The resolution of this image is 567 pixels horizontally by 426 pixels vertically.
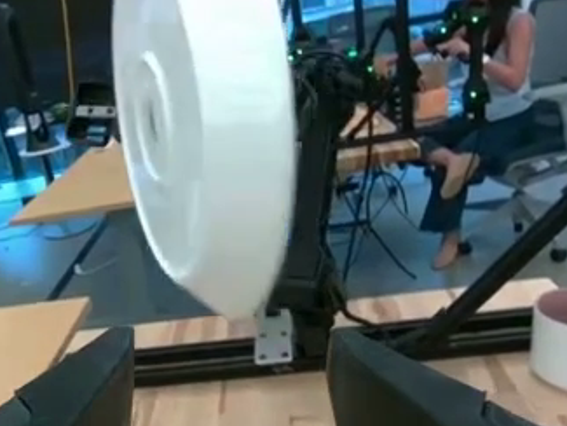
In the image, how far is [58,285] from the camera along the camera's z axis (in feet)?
9.987

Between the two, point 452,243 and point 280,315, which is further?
point 452,243

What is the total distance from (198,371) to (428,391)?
72.6 cm

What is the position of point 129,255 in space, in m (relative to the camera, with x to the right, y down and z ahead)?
(-0.810, 0.222, 2.887)

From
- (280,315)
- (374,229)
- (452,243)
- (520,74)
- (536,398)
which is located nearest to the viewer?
(536,398)

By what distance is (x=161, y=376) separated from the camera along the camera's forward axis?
766 millimetres

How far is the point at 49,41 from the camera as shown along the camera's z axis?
363.6 cm

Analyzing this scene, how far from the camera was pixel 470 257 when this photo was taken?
3026 millimetres

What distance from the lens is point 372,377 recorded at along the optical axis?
0.087 m

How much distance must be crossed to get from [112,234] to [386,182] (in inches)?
71.86

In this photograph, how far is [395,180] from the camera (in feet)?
12.147

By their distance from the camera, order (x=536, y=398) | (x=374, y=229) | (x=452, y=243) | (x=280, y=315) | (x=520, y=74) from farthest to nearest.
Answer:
1. (x=374, y=229)
2. (x=452, y=243)
3. (x=520, y=74)
4. (x=280, y=315)
5. (x=536, y=398)

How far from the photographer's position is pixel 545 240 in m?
0.724

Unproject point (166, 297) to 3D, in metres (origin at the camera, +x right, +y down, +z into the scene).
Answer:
(-0.600, 0.431, 2.817)

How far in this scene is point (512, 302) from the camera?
856mm

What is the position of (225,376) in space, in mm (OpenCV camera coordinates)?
(-80, 225, 764)

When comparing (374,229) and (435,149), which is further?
(374,229)

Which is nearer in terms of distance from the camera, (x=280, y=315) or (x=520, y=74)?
(x=280, y=315)

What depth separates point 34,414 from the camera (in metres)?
0.064

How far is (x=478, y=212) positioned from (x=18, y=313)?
2884mm

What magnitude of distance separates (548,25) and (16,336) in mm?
2573

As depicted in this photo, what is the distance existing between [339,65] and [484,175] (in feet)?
7.600

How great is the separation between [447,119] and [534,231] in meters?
2.077
